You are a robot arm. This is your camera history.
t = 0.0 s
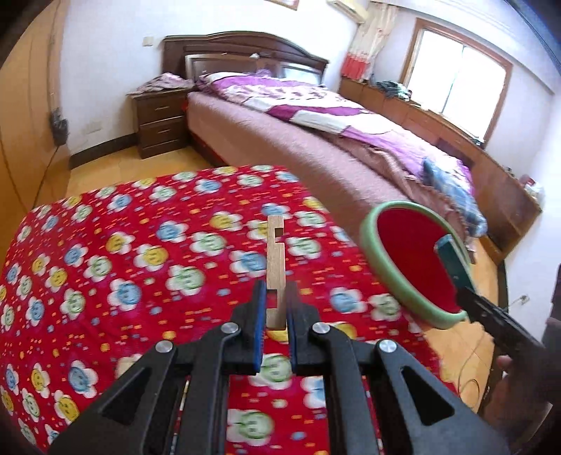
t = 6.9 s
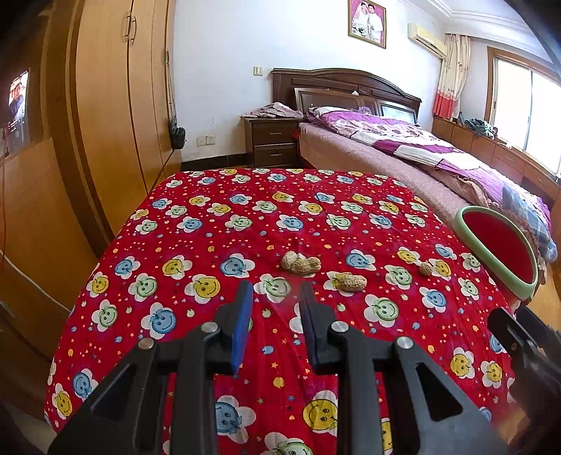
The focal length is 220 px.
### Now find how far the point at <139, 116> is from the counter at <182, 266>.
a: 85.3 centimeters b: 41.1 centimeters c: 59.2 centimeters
a: 85.3 centimeters

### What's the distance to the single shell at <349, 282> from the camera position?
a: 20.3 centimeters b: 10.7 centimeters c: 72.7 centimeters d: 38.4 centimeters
a: 20.3 centimeters

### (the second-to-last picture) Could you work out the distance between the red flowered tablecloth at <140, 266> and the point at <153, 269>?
1.8 centimeters.

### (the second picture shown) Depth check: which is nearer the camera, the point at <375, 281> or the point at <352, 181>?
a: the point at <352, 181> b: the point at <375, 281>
b: the point at <375, 281>

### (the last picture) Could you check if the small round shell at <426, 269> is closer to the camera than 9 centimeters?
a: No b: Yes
a: No

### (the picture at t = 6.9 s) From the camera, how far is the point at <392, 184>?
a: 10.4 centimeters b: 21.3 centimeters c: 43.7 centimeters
c: 43.7 centimeters

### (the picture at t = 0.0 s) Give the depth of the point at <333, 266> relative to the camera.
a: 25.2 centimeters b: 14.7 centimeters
a: 25.2 centimeters

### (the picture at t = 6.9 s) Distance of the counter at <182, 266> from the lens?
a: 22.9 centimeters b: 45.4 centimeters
a: 22.9 centimeters

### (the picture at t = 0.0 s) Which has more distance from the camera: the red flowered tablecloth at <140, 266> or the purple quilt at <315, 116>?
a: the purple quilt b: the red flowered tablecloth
a: the purple quilt

